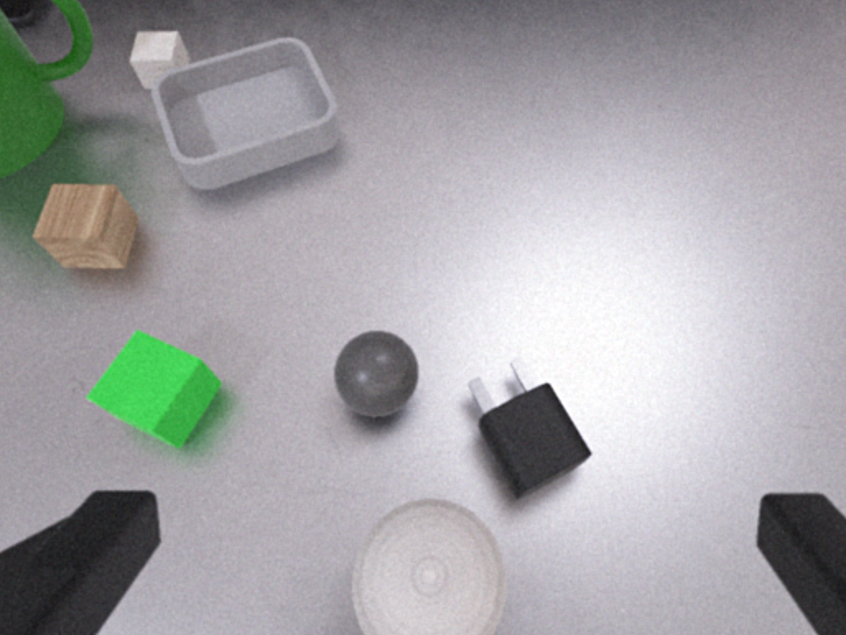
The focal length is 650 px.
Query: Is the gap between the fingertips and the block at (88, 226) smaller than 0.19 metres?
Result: No.
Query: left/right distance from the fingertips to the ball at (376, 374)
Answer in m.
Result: left 0.035
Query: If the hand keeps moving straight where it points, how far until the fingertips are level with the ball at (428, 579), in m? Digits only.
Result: 0.106
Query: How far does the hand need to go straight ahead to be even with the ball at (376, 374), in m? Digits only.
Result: 0.171
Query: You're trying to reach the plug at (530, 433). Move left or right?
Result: right
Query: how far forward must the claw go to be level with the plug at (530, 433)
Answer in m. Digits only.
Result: 0.167
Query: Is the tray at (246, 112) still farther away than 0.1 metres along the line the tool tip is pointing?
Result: Yes.
